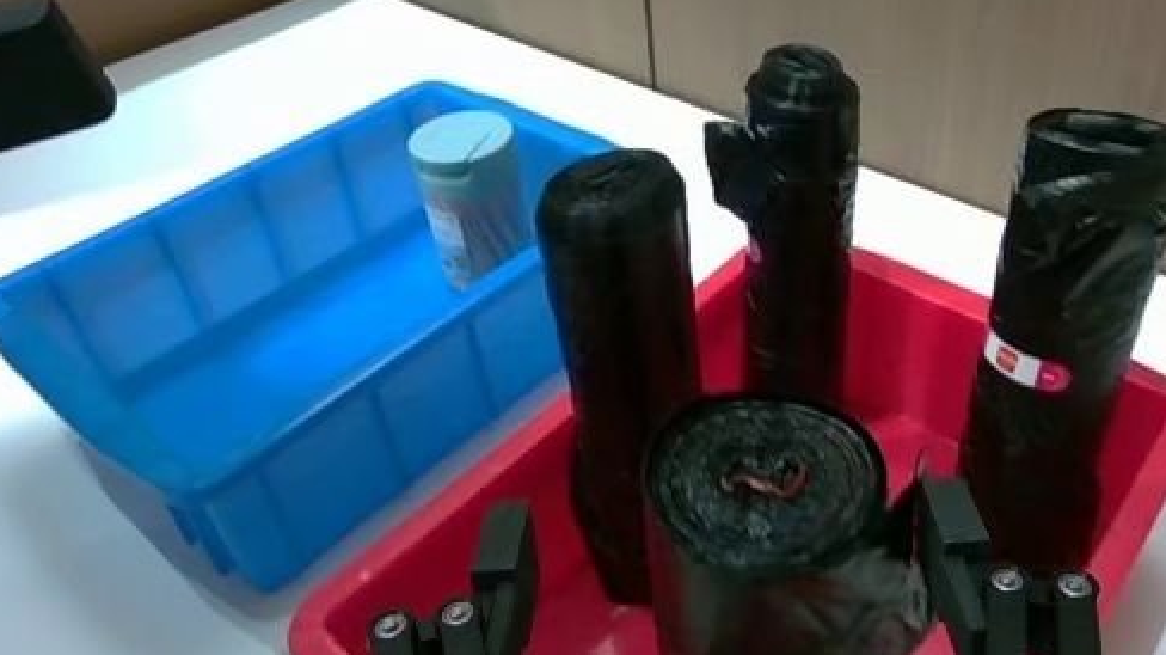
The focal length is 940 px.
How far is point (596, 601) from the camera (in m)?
0.329
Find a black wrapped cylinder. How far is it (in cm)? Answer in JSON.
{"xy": [770, 565], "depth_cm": 15.9}
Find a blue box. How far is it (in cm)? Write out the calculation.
Location: (163, 340)
Edge pixels: (109, 457), (550, 117)
Span in pixels = √((550 − 109)² + (457 − 117)²) = 557 px
Physical span ≈ 24.4 cm
Distance = focal length × physical span ÷ span in pixels = 940 × 24.4 ÷ 557 = 41.2 cm
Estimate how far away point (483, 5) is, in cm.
73.9
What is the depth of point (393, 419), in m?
0.354
